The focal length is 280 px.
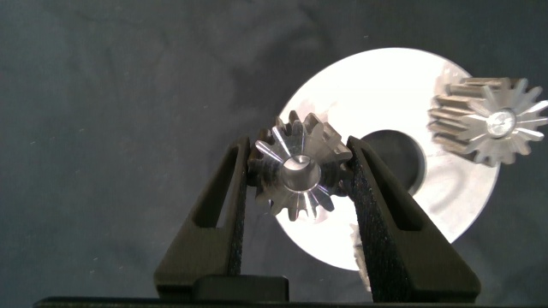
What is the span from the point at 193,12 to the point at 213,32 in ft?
0.048

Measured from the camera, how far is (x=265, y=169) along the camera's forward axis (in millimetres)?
110

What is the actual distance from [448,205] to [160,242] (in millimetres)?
188

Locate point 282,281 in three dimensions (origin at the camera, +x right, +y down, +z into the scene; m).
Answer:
(0.002, 0.029, 0.061)

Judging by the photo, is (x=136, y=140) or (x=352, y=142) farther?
(x=136, y=140)

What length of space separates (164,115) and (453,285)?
0.510 ft

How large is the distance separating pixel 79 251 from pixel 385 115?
0.218m

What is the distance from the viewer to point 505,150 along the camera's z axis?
0.135 meters

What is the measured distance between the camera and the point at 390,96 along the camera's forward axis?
156mm

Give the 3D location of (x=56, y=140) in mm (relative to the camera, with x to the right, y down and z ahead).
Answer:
(-132, -8, 167)

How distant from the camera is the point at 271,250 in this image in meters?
0.189

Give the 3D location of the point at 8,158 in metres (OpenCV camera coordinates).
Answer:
(-0.164, 0.003, 0.170)

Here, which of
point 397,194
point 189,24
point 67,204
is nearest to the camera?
point 397,194

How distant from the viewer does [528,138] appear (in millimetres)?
133

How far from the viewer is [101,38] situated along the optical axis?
0.153 m

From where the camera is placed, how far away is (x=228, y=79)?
0.522ft

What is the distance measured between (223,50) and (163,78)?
0.038 metres

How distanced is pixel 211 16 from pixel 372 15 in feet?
0.288

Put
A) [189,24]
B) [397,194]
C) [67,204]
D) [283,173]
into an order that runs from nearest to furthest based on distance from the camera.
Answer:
1. [397,194]
2. [283,173]
3. [189,24]
4. [67,204]

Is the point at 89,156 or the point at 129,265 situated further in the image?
the point at 129,265

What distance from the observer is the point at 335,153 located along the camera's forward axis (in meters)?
0.109

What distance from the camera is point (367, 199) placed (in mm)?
95

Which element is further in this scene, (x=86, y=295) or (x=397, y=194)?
(x=86, y=295)
